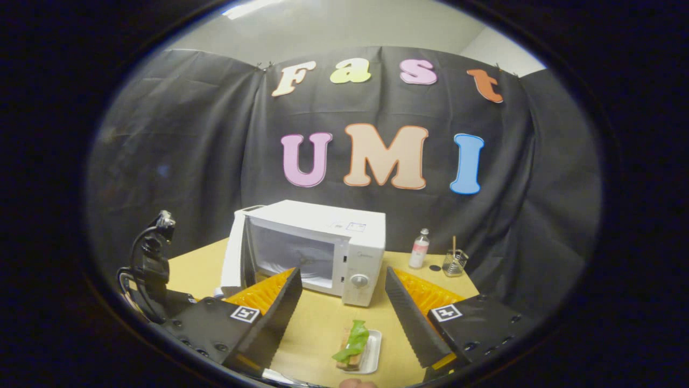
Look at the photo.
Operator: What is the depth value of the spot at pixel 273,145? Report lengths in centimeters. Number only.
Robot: 81.9
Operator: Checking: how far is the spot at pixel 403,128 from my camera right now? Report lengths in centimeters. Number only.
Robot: 64.5
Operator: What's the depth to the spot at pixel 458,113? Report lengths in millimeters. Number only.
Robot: 549
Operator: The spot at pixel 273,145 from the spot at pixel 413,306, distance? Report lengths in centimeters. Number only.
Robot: 93.7
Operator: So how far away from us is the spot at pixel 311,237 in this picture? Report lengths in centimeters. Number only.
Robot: 42.1
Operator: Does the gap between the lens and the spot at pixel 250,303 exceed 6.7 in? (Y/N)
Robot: N
